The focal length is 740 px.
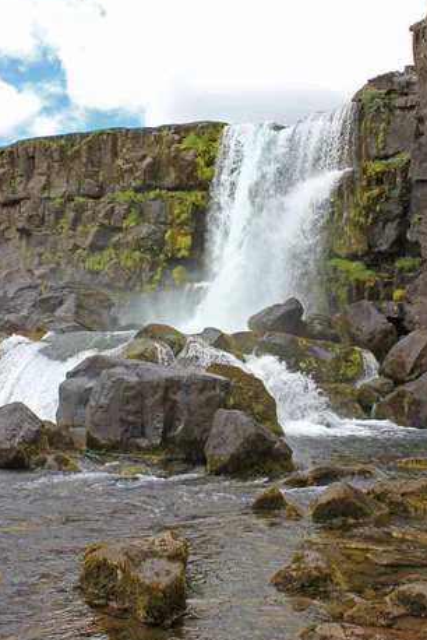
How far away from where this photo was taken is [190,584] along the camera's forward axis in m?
7.52

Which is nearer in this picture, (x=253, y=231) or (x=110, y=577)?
(x=110, y=577)

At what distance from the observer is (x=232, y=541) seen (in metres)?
9.04

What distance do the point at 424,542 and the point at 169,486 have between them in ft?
15.2

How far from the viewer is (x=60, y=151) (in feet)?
153

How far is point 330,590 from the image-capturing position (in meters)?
7.21

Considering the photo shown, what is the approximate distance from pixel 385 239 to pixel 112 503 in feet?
72.0

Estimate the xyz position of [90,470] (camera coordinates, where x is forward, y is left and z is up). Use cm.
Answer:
(1342, 223, -271)

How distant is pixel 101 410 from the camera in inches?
593

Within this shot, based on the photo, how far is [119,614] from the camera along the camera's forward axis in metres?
6.64

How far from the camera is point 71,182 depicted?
151 feet

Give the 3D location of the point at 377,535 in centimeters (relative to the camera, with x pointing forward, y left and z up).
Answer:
(916, -201, -264)

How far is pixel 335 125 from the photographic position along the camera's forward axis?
32.8 metres

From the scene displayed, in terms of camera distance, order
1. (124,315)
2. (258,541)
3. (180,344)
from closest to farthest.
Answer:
(258,541) → (180,344) → (124,315)

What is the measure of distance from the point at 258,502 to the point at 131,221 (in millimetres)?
33773

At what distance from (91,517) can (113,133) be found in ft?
123

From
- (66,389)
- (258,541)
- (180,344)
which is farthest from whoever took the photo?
(180,344)

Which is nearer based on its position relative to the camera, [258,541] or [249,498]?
[258,541]

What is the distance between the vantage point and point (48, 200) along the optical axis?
47.0 m

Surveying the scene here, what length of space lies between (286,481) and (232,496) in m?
1.12

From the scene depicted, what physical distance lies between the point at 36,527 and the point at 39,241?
129ft

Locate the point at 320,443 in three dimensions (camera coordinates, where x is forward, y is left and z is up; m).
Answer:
(16.40, -2.35, -2.72)

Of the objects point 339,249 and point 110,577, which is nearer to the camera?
point 110,577
